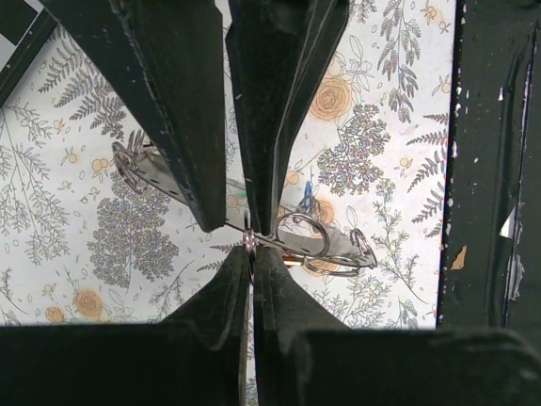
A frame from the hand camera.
Q: Determine the distance from the spot at pixel (38, 321) to the spot at pixel (76, 28).
A) 65.4 centimeters B) 26.5 centimeters C) 16.9 centimeters D) 41.6 centimeters
A: D
Q: Please report the distance between the lens and the spot at pixel (48, 172).
A) 68.3 centimeters B) 38.3 centimeters C) 21.5 centimeters
A: B
Q: What's nearer the camera in this picture, the spot at pixel (340, 380) or the spot at pixel (261, 162)?
A) the spot at pixel (340, 380) B) the spot at pixel (261, 162)
A: A
